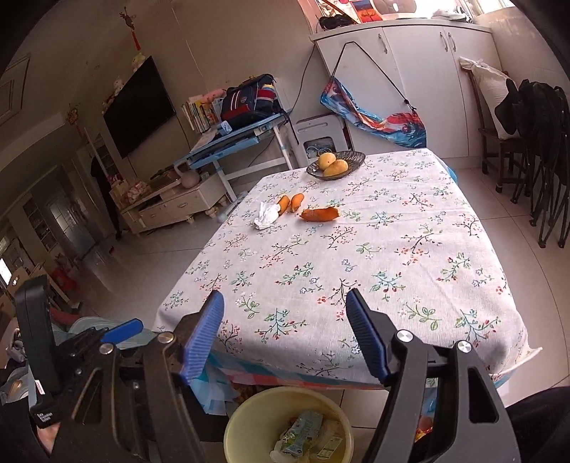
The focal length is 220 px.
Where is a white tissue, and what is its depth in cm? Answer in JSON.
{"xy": [268, 211], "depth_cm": 41.2}
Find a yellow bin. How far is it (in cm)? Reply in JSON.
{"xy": [258, 423], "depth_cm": 32.1}
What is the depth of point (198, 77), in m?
1.31
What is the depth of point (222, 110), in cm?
111.4
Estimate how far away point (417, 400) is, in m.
0.04
